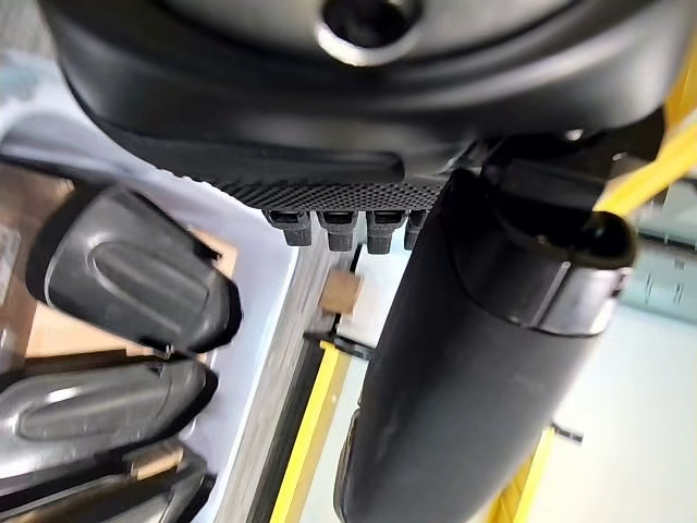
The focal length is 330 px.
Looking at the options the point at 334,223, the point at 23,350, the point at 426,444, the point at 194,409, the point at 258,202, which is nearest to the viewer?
the point at 426,444

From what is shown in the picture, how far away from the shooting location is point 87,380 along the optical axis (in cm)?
32.8

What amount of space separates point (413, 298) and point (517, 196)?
0.03m

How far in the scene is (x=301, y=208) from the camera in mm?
107

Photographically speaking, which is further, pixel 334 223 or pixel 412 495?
pixel 334 223

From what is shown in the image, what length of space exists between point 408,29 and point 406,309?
0.05 metres

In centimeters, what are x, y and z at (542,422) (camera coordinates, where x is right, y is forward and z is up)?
(3.7, 6.7, -3.0)

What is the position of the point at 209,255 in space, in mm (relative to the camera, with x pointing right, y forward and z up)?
(-193, 411, 27)

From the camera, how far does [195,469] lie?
0.47m

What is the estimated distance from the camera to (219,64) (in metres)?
0.04

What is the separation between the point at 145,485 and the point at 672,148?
79.0cm

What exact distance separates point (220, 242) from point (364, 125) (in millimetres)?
457

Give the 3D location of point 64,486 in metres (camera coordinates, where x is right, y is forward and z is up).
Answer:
(-0.303, 0.328, -0.211)

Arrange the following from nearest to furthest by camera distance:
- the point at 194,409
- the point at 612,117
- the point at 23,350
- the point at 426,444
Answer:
the point at 612,117, the point at 426,444, the point at 23,350, the point at 194,409

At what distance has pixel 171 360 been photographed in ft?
1.40

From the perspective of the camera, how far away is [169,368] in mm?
416

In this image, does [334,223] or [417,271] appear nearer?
[417,271]

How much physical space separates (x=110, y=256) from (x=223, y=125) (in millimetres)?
339

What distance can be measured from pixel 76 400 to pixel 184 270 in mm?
158

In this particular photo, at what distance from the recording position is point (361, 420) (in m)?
0.09

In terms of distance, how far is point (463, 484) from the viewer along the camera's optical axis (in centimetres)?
7.7

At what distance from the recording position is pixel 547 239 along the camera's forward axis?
2.31 inches

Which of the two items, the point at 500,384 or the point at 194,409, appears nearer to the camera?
the point at 500,384
